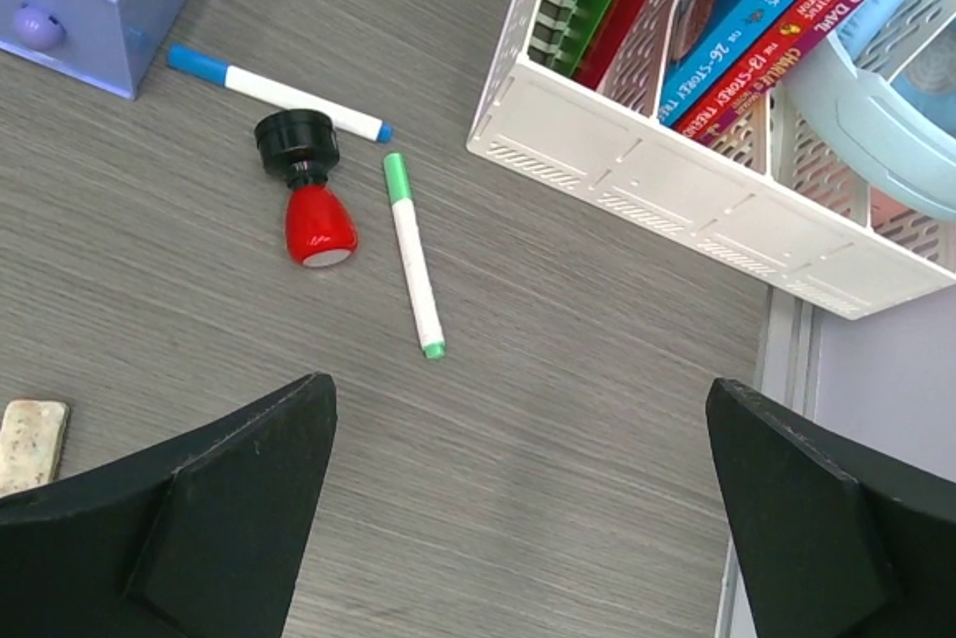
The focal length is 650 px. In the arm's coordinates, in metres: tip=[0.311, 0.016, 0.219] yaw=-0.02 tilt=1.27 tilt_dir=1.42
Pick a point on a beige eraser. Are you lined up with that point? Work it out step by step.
Beige eraser: at (35, 424)
Spot straight below the gripper: (371, 482)
Offset right in the image: about -0.144 m
Offset up in the image: about 0.015 m
Image right, in the arm's axes = (cos(yaw), sin(yaw)) = (cos(-0.02), sin(-0.02)) = (1.000, -0.020)
Image up, in the arm's axes = (-sin(yaw), cos(yaw)) = (0.020, 1.000)
Move = offset right * image right + offset up * image up = -0.144 * (1.000, -0.020) + 0.015 * (0.020, 1.000) = (-0.144, 0.018) m
Target = tip + move = (0.311, 0.016) + (-0.144, 0.018) = (0.167, 0.034) m
Length of the move = sqrt((-0.144)^2 + 0.018^2) = 0.145 m
Lined up (within 0.02 m)? 0.145 >= 0.02, so no
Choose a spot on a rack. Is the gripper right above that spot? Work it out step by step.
Rack: at (763, 201)
Spot straight below the gripper: (371, 482)
Offset right in the image: about 0.205 m
Offset up in the image: about 0.167 m
Image right, in the arm's axes = (cos(yaw), sin(yaw)) = (cos(-0.02), sin(-0.02)) = (1.000, -0.020)
Image up, in the arm's axes = (-sin(yaw), cos(yaw)) = (0.020, 1.000)
Move = offset right * image right + offset up * image up = 0.205 * (1.000, -0.020) + 0.167 * (0.020, 1.000) = (0.208, 0.163) m
Target = tip + move = (0.311, 0.016) + (0.208, 0.163) = (0.519, 0.179) m
Length of the move = sqrt(0.208^2 + 0.163^2) = 0.264 m
Lined up (within 0.02 m)? 0.264 >= 0.02, so no
